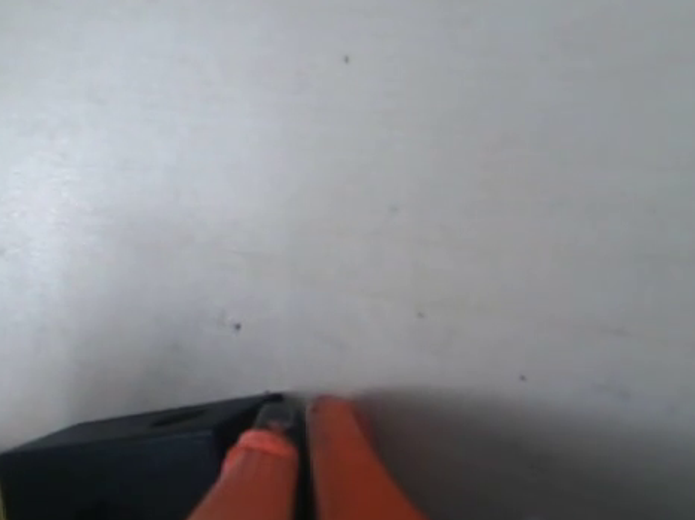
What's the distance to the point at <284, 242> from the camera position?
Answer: 13.2cm.
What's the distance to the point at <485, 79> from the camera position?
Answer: 11.5cm.
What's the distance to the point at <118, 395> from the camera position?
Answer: 15.1cm.
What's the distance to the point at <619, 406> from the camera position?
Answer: 11.1cm.
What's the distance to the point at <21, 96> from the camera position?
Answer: 15.6cm.
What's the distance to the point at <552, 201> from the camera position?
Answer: 11.2cm.
